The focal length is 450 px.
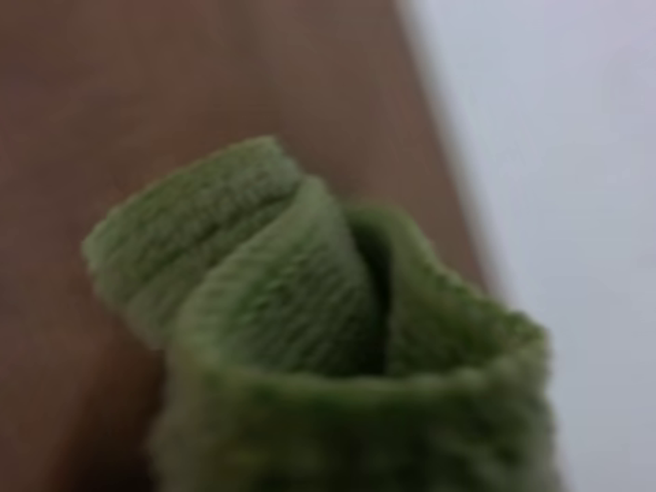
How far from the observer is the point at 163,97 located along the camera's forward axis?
0.509 ft

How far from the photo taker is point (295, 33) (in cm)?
20.2

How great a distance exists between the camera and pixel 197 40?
16.6cm

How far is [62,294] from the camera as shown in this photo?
12.8 cm

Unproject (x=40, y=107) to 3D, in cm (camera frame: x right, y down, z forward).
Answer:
(-7.9, -3.8, 13.0)

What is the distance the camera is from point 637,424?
281 mm

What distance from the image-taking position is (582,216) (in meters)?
0.258

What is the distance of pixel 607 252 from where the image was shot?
25.8 cm

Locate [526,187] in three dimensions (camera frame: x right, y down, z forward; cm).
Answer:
(12.5, -3.7, 26.8)

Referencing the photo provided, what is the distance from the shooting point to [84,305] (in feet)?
0.428

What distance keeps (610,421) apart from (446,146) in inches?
8.76

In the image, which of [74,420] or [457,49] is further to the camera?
[457,49]

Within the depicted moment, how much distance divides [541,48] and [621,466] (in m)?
0.291

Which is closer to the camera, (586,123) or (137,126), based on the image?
(137,126)

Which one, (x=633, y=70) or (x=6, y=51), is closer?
(x=6, y=51)

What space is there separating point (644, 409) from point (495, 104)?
22.6 centimetres

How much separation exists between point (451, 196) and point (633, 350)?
15.6 centimetres
